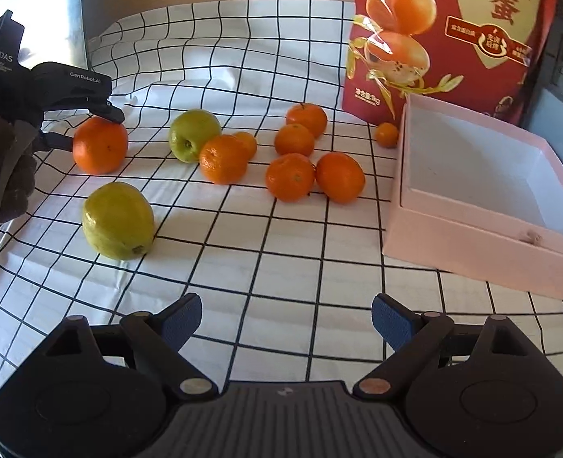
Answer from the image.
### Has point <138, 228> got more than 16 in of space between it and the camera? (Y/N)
N

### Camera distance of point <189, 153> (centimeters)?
It's about 29.1 cm away.

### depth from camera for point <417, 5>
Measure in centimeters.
Looks like 24.7 cm.

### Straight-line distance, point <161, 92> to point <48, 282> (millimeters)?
Straight line: 309 mm.

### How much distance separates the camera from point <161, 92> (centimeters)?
38.9 cm, roughly.

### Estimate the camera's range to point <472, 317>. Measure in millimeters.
The depth is 186 mm.

